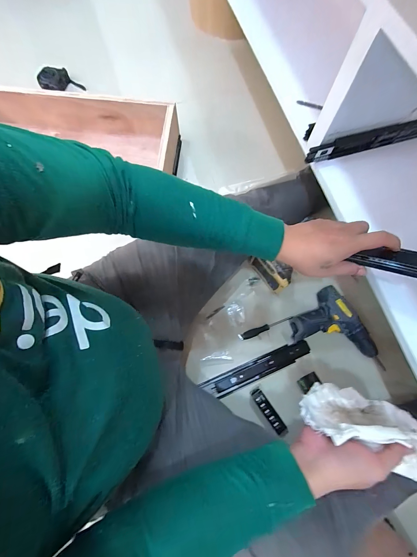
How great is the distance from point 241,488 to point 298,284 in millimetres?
459

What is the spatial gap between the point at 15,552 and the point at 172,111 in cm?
82.8

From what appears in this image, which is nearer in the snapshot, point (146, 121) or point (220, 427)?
point (220, 427)

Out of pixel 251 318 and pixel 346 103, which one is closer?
pixel 346 103

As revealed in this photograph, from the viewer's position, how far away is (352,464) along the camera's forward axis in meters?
0.29

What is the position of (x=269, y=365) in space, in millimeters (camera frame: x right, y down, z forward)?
(149, 211, 579)

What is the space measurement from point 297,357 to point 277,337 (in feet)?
0.21

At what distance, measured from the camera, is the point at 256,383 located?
0.57 metres

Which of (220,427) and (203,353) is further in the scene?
(203,353)

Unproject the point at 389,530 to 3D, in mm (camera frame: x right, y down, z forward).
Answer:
(344, 478, 445)

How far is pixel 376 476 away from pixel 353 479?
2.7cm

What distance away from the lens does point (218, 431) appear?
15.94 inches

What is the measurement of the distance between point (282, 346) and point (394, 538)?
1.257 ft

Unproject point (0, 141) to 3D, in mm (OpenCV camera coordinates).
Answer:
(-164, -107, 202)

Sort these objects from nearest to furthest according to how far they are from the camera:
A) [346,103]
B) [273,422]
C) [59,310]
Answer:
[59,310], [346,103], [273,422]

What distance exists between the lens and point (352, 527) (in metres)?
0.32

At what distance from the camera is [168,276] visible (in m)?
0.48

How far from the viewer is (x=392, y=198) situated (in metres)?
0.52

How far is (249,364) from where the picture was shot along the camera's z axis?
58.2cm

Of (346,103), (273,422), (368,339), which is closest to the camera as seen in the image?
(346,103)

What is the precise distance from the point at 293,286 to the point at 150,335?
39.5 cm

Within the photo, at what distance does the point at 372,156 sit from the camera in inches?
19.95

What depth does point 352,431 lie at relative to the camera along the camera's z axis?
311mm
